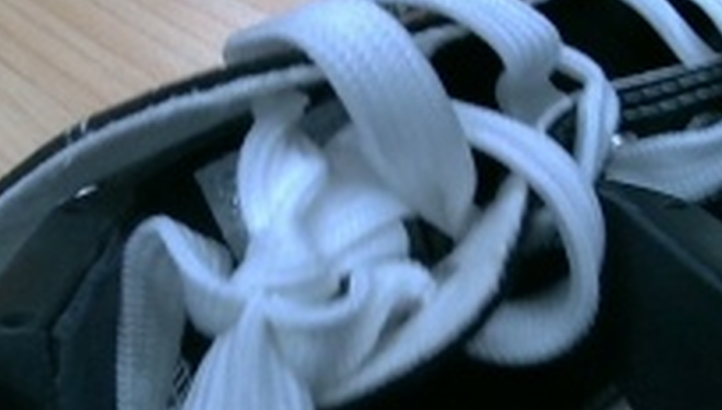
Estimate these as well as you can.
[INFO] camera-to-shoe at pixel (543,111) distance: 10 centimeters
